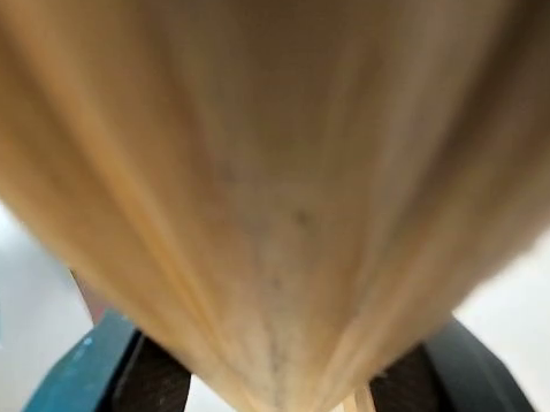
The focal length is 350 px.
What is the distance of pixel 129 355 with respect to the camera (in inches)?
2.24

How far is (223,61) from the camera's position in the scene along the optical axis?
0.173 ft

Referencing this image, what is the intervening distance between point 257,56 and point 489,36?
0.111 feet

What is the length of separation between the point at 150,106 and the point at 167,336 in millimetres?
39

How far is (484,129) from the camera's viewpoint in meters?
0.053

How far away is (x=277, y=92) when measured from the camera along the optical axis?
52 mm

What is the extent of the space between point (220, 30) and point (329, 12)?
0.60 inches

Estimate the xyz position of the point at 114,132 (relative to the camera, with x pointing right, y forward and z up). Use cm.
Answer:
(-2.4, 5.6, 1.1)

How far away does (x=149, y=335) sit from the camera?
6.1cm

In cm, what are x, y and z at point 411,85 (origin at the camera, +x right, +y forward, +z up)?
(2.0, 5.2, 1.7)

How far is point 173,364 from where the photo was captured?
66 mm

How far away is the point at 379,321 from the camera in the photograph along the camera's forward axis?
0.059 metres

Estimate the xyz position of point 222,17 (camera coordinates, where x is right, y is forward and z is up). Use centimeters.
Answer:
(-0.7, 5.2, 2.6)

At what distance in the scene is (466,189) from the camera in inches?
2.13

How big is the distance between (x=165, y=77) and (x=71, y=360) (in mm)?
48

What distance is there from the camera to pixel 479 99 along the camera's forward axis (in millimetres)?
53

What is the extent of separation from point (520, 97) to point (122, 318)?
2.91 inches
